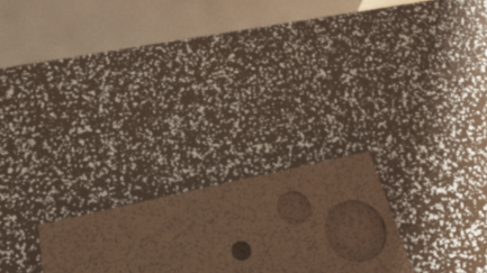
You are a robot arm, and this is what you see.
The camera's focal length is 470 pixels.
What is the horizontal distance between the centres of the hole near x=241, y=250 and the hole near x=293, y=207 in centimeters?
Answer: 4
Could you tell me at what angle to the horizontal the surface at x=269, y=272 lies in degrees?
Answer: 0
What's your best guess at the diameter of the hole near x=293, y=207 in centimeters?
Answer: 2
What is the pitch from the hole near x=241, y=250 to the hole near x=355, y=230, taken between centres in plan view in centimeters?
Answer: 6
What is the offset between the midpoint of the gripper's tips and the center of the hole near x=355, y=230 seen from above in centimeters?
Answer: 7
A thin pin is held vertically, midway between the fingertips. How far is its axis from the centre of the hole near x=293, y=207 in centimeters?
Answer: 6
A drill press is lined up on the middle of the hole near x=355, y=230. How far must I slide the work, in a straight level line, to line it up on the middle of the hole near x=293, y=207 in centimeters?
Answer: 3
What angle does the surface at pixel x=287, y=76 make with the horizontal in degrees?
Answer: 0
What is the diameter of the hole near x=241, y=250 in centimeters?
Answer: 1
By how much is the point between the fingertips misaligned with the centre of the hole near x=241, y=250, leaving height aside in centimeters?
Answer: 3
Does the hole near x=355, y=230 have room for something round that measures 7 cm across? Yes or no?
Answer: No
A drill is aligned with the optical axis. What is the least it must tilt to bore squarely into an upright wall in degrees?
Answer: 66
